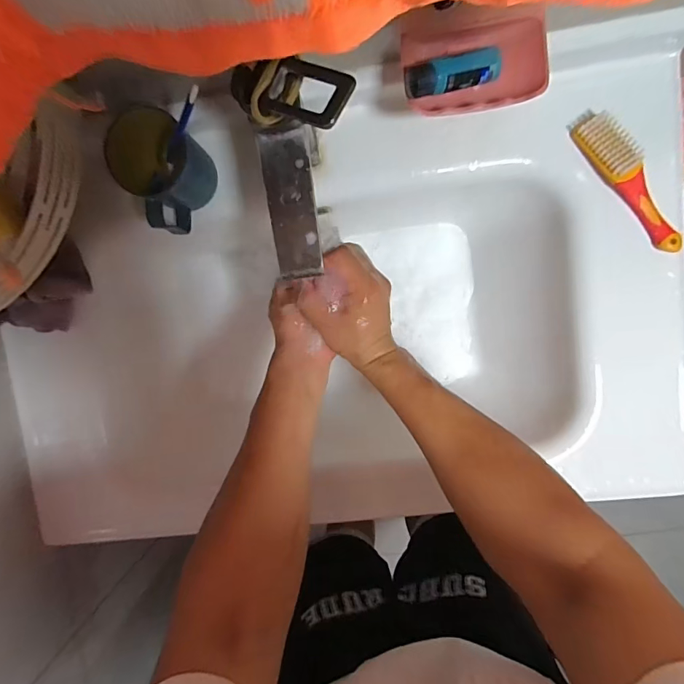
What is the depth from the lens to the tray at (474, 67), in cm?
38.2
